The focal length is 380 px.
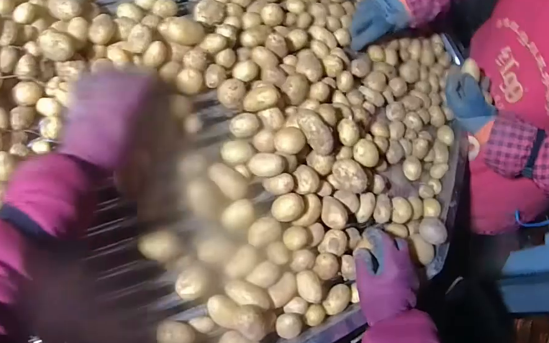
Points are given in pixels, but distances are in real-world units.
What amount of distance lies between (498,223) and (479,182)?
0.16m

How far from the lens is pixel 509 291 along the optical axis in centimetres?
93.4

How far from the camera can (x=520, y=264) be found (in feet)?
4.52

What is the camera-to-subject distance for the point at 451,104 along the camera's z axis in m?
0.61

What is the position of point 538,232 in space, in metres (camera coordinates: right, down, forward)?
(1.363, 0.316, 1.601)

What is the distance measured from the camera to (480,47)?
71.6 centimetres

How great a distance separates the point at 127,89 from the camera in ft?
1.42

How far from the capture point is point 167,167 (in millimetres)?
513

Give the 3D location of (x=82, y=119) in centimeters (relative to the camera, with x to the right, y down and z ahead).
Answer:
(-22.9, -6.2, 41.5)

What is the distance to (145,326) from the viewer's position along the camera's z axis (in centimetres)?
45.5

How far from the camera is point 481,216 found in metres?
0.81

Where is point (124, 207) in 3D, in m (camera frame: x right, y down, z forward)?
(-0.204, 0.051, 0.495)

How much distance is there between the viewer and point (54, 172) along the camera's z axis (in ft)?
1.07
